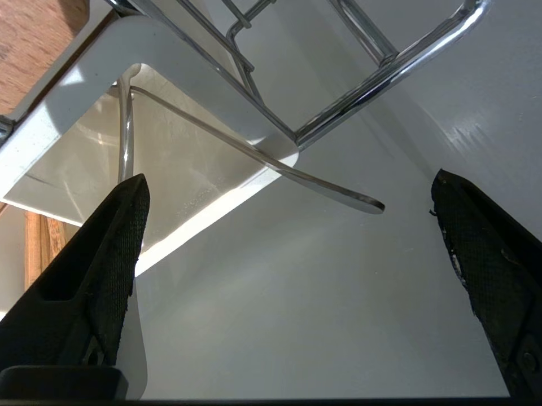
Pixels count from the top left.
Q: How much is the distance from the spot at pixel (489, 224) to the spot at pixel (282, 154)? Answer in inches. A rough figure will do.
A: 3
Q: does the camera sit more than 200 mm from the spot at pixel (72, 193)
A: no
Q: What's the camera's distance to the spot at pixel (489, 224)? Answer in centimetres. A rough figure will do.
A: 9
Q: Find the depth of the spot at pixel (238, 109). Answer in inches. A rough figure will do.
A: 5
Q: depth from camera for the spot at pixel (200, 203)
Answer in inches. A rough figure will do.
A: 6
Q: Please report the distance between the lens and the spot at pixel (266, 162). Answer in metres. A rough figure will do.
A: 0.13
